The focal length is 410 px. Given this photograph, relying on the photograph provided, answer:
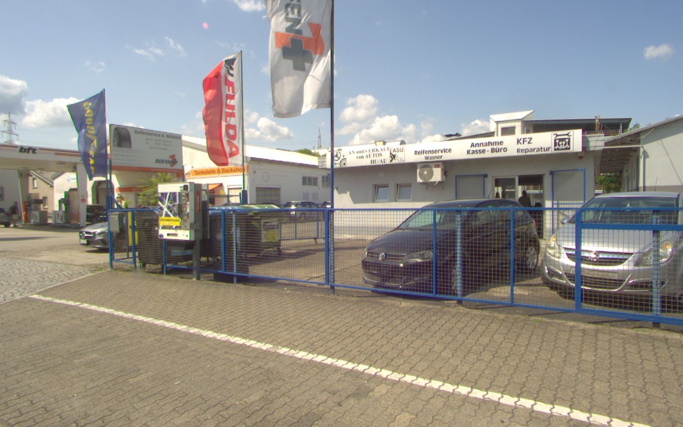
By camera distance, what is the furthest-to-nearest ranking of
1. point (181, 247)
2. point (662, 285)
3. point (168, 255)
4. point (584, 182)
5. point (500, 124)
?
point (500, 124)
point (584, 182)
point (168, 255)
point (181, 247)
point (662, 285)

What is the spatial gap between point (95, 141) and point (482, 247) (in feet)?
56.2

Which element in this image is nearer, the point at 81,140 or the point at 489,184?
the point at 489,184

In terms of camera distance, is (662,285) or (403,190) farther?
(403,190)

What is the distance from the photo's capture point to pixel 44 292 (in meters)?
7.17

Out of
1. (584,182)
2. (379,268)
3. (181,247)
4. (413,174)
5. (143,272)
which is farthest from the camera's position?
(413,174)

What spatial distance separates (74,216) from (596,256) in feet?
106

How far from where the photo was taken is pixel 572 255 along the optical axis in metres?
4.58

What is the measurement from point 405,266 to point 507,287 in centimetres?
200

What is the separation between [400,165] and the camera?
15802 mm

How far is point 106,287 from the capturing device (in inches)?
288

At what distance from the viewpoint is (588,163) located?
41.0ft

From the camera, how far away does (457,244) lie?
206 inches

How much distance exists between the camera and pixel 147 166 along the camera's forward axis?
10284 millimetres

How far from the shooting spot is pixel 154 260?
8837 millimetres

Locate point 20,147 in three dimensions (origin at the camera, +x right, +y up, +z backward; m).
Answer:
(-19.21, 3.77, -25.02)

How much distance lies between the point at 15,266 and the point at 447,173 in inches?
506

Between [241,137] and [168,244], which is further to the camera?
[241,137]

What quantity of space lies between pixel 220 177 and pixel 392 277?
28.0 metres

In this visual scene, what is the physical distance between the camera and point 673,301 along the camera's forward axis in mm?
4887

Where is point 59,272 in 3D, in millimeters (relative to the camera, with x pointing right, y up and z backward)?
(-6139, -1230, -9121)

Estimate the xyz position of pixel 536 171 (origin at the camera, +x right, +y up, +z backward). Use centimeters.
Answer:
(630, 129, -1327)

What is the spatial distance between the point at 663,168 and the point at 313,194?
25623mm
